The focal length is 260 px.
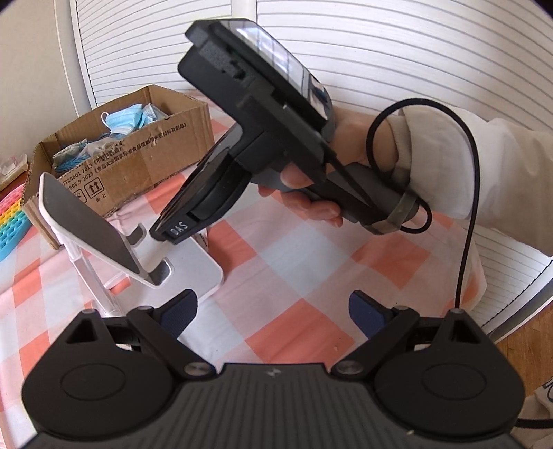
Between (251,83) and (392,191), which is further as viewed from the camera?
(392,191)

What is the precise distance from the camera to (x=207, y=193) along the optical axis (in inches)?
4.93

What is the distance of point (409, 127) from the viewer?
5.72 inches

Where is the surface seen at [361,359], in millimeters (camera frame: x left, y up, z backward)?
(-24, -35, -62)

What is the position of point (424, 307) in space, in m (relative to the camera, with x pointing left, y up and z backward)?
(-0.125, -0.062, -0.181)

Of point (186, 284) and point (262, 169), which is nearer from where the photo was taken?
point (262, 169)

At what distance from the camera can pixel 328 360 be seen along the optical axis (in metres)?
0.159

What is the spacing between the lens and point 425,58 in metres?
0.263

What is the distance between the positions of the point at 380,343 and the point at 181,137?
0.292 m

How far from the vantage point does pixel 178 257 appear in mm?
217

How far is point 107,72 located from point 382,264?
0.924m

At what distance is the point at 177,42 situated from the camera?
447 millimetres

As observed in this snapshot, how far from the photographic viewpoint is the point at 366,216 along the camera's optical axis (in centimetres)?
17.8

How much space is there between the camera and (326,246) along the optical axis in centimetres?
22.6

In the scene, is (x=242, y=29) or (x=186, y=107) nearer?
(x=242, y=29)

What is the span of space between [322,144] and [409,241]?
0.169 metres

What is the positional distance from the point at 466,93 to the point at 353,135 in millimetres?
303
